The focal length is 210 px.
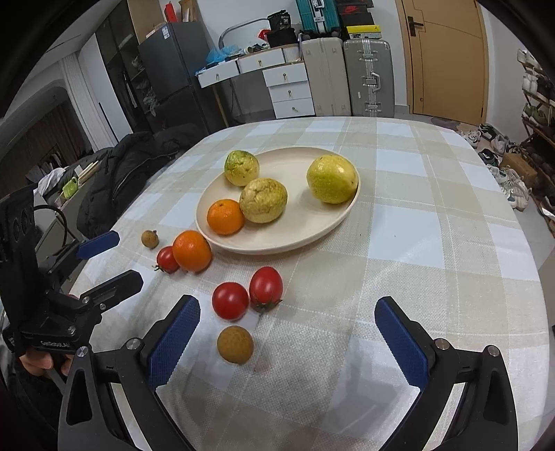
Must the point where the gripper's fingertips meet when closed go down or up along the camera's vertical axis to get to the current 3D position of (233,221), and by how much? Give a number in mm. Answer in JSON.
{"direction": "up", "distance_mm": 56}

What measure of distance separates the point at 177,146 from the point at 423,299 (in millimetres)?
978

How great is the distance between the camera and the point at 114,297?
105 mm

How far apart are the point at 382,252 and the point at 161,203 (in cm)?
37.2

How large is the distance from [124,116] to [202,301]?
3.668 m

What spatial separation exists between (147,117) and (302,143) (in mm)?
3292

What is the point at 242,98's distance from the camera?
98.03 inches

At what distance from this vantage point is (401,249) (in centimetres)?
18.1

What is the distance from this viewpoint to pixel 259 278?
0.165m

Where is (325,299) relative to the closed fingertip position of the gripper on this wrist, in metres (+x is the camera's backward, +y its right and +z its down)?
(-0.038, 0.030, 0.012)

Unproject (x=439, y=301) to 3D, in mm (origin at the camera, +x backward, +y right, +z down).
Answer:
(-138, 126, 52)

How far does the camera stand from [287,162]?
1.023 ft

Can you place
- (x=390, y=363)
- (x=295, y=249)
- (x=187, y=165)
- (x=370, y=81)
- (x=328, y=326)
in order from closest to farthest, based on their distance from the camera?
(x=390, y=363)
(x=328, y=326)
(x=295, y=249)
(x=187, y=165)
(x=370, y=81)

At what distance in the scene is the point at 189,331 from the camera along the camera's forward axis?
0.297 ft

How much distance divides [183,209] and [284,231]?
18.7 centimetres

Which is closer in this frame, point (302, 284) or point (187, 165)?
point (302, 284)

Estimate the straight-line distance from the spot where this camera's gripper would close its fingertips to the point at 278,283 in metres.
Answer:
0.038

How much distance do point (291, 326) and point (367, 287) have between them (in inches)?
2.76

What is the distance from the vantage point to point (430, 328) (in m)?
0.127

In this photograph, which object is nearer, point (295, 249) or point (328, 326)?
point (328, 326)

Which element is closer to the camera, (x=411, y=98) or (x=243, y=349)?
(x=243, y=349)

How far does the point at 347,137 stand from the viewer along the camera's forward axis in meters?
0.363

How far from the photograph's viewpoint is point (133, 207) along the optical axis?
0.380 m

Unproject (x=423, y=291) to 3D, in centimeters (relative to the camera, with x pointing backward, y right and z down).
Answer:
(-14.8, 11.4, 4.4)

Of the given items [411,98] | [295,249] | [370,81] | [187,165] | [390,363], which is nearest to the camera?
[390,363]

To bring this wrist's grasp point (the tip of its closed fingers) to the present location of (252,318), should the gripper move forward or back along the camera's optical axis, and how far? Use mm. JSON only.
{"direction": "forward", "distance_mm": 39}

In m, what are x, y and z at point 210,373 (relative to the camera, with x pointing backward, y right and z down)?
(-0.139, -0.062, 0.108)
